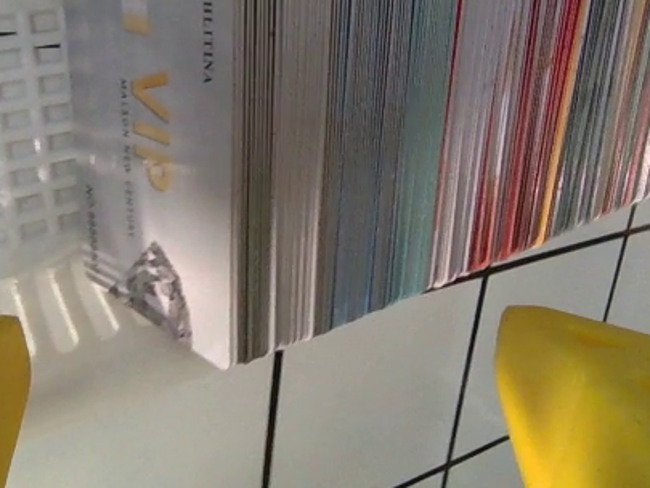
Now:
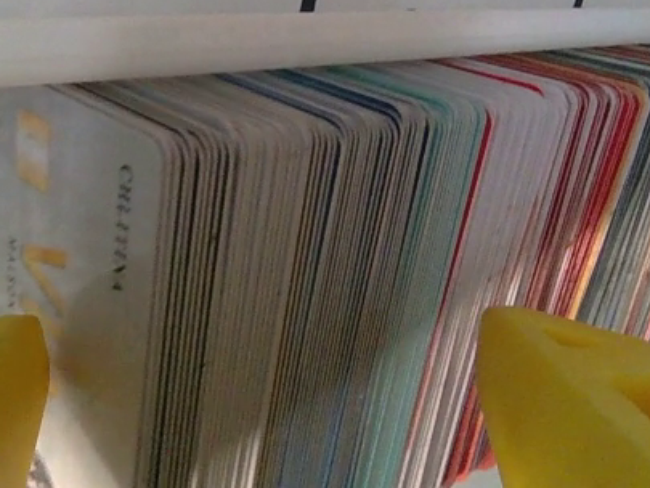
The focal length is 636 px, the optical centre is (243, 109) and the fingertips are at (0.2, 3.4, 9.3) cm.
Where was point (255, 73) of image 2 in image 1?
out of view
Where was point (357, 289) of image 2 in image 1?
[379, 79]
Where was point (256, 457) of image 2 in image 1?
[318, 209]
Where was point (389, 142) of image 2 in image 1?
out of view
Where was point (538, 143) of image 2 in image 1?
out of view
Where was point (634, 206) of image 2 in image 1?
[603, 33]
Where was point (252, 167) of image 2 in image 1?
out of view
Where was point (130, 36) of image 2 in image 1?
out of view
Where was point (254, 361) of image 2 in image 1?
[309, 129]
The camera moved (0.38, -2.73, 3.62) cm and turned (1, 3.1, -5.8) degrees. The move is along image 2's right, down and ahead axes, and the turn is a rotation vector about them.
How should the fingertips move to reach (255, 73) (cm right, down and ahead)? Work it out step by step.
Match in image 1: out of view, so can't triangulate
Estimated depth ≈ 9.3 cm
Right of the camera = (x − centre x) × depth ÷ focal length = (255 − 243) × 9.3 ÷ 636 = 0.2 cm
Down from the camera = (y − centre y) × depth ÷ focal length = (73 − 109) × 9.3 ÷ 636 = -0.5 cm
From the fingertips = (right, down, depth) − fingertips = (0.2, -0.5, 9.3) − (0.2, 3.4, 9.3) = (0.0, -3.9, 0.0) cm
Between the fingers? no
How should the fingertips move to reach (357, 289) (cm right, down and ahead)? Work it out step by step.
Match in image 1: (379, 79)
Lens distortion: small
Without the rotation = (379, 79) rotated by (-1, -3.1, 5.8) degrees = (345, 102)
Parallax in y = 102 − 289 = -187 px
Pixels from centre = 102 − 109 = -7 px
Depth = (focal length × move down − pixels from centre × move ahead) ÷ parallax = (636 × (-2.73) − (-7) × 3.62) ÷ (-187) = (-1736.28 − (-25.34)) ÷ (-187) = -1710.94 ÷ (-187) = 9.1 cm
Right of the camera = (x − centre x) × depth ÷ focal length = (357 − 243) × 9.1 ÷ 636 = 1.6 cm
Down from the camera = (y − centre y) × depth ÷ focal length = (289 − 109) × 9.1 ÷ 636 = 2.6 cm
From the fingertips = (right, down, depth) − fingertips = (1.6, 2.6, 9.1) − (0.2, 3.4, 9.3) = (1.4, -0.8, -0.2) cm
Between the fingers? yes
